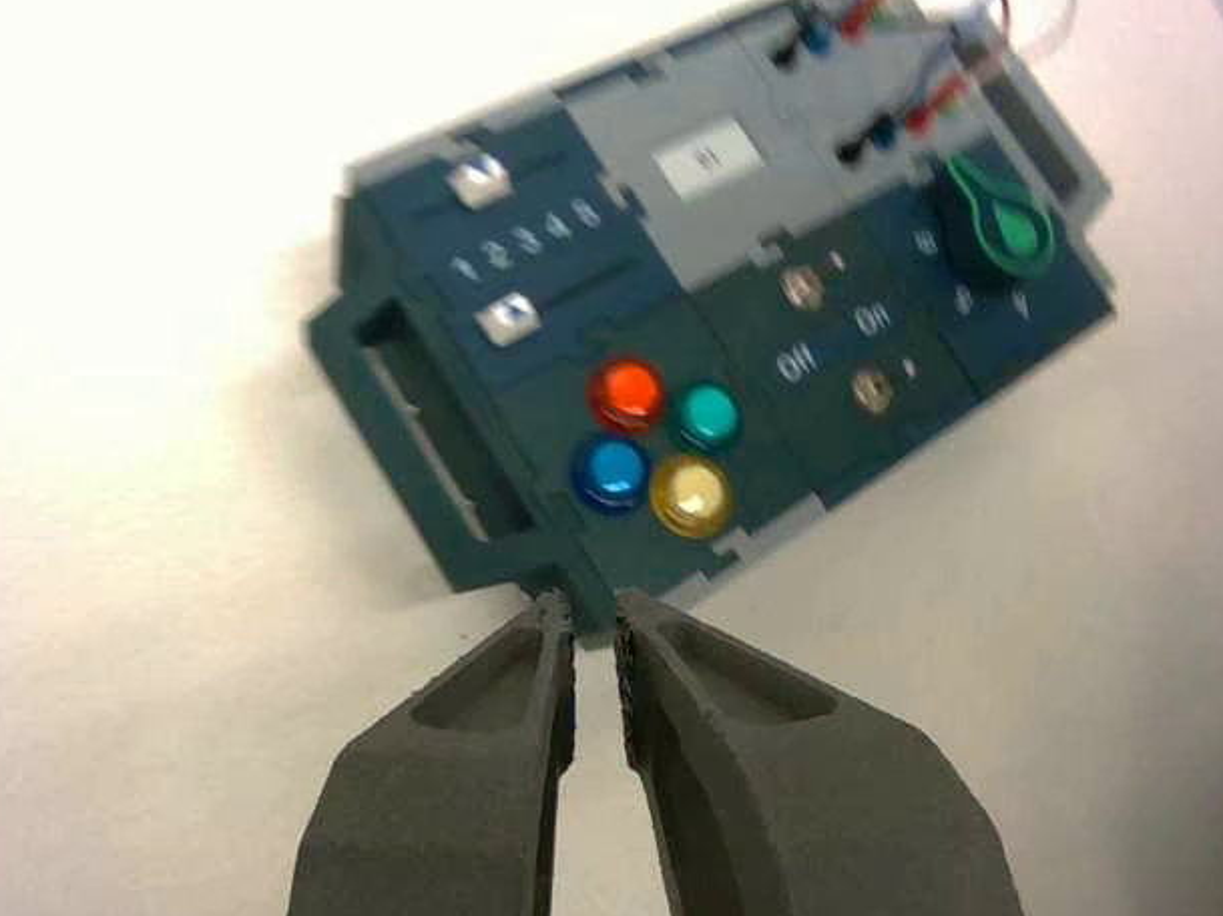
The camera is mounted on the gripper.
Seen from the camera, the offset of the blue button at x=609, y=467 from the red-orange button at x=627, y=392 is 0.8 centimeters left, 2.9 centimeters down and 1.0 centimeters back.
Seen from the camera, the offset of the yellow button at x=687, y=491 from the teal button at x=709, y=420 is 1.0 centimeters left, 2.8 centimeters down and 0.9 centimeters back.
